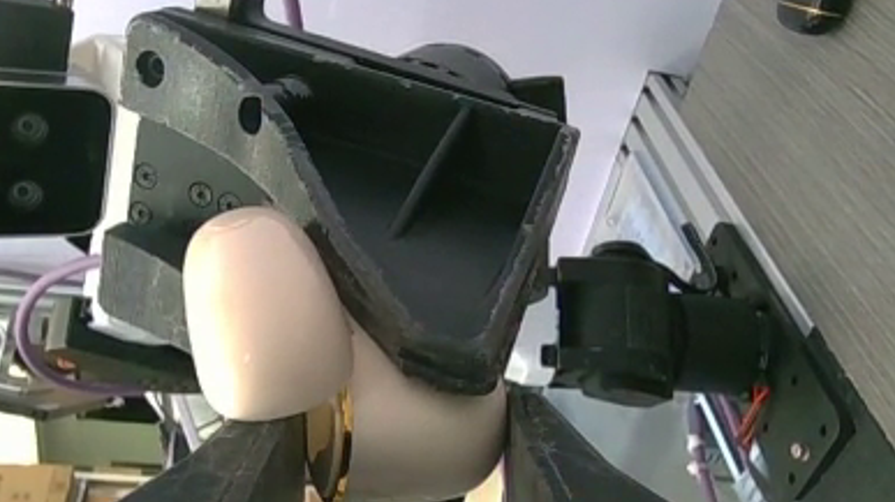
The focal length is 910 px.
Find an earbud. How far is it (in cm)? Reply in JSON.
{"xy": [267, 318], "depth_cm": 12.5}
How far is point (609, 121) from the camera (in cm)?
81.6
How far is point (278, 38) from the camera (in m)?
0.204
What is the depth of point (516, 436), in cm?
12.2
